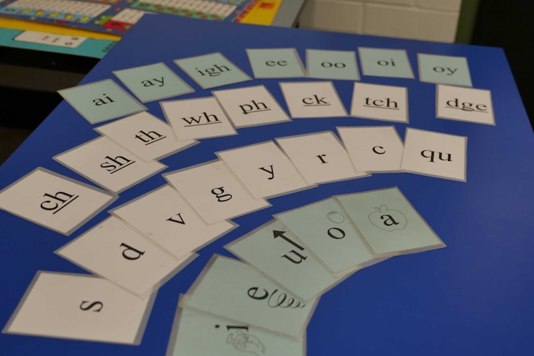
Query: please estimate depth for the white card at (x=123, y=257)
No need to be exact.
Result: 67 cm
